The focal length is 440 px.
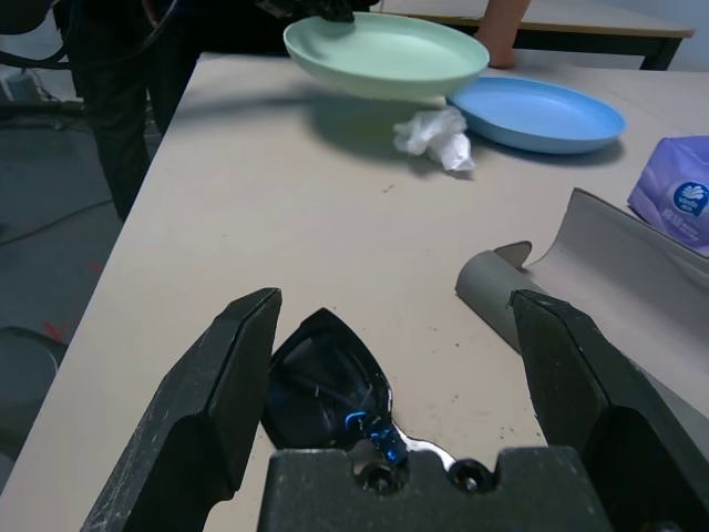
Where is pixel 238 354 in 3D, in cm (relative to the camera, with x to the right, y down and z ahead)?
(-2.3, 1.8, 9.1)

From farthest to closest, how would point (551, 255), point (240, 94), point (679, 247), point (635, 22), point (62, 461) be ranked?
point (635, 22) > point (240, 94) > point (551, 255) > point (679, 247) > point (62, 461)

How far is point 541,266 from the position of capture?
0.909 ft

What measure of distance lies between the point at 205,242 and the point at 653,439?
240 mm

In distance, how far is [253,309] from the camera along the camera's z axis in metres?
0.105

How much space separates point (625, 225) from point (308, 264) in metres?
0.178

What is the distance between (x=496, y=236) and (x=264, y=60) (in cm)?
43.6

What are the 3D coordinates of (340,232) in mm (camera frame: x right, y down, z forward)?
(-7, -22, 286)

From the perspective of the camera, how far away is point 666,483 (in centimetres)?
6.6

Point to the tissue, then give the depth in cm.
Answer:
(438, 135), 36.7 cm

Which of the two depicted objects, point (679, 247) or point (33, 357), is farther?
point (33, 357)

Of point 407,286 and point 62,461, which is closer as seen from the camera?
point 62,461

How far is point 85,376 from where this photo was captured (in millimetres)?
181

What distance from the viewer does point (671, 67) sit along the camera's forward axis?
1620mm

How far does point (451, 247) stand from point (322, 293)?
3.82 inches

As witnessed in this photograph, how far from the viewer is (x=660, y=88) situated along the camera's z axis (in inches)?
26.83

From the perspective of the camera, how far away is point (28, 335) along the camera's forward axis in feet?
1.089

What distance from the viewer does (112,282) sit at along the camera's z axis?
0.225 meters
